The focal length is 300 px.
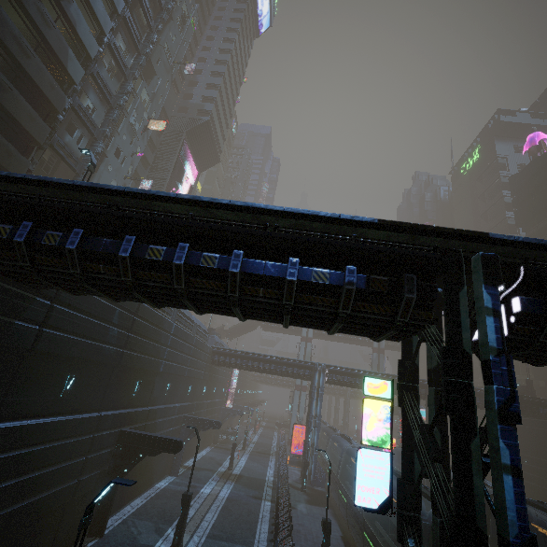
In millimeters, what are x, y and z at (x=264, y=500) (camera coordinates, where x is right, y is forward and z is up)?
(-702, 24621, -18576)

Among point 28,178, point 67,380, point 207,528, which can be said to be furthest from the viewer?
point 207,528

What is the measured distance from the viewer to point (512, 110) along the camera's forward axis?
75.4 metres

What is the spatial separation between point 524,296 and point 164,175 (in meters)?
43.6

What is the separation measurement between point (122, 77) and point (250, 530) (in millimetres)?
41995

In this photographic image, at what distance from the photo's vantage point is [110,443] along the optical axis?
1660 cm

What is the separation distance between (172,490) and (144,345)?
526 inches

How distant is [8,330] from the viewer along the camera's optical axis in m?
9.69

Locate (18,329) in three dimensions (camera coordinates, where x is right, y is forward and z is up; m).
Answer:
(-8.39, 10.01, -1.82)

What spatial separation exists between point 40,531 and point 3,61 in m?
24.5

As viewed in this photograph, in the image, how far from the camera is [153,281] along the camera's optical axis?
7543 mm

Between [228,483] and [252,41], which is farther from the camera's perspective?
[252,41]

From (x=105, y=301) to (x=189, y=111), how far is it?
4233 centimetres

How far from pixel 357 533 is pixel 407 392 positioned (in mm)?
16812

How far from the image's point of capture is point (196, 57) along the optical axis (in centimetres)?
5166

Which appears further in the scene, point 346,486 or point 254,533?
point 346,486

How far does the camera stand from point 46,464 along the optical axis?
1213cm

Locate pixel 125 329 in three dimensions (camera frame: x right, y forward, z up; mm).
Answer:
(-8180, 16741, -3123)

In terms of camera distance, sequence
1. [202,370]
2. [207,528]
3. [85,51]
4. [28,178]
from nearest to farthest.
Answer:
1. [28,178]
2. [207,528]
3. [85,51]
4. [202,370]

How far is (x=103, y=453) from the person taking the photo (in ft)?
52.5

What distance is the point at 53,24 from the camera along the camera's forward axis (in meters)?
20.1

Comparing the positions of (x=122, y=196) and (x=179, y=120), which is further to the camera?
(x=179, y=120)

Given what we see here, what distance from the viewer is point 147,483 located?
2284 centimetres
